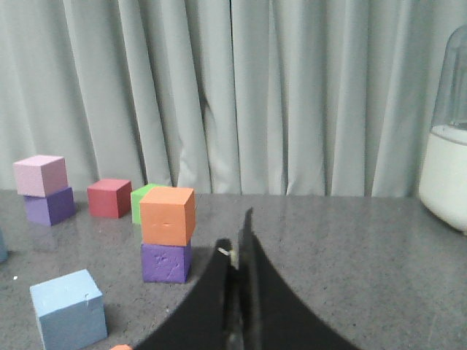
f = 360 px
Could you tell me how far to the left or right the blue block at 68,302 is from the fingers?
Left: 17.2 cm
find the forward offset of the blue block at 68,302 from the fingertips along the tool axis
20.3 cm
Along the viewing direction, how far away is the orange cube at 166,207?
46.7 cm
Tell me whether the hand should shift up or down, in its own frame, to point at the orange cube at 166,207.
Down
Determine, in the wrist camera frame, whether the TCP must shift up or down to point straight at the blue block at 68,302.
Down
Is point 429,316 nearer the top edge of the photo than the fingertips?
No
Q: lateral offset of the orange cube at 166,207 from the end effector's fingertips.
Left: 9.0 cm
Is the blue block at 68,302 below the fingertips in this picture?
Yes
